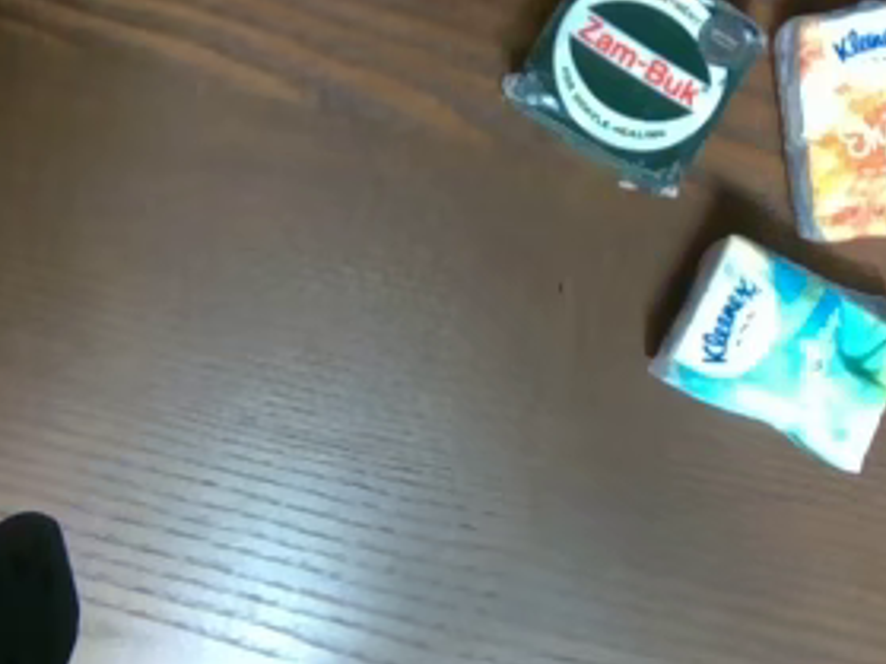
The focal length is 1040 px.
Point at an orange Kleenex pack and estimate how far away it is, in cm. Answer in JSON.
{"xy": [865, 87], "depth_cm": 32.8}
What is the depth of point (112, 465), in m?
0.33
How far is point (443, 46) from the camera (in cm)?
34.0
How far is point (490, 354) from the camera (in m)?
0.34
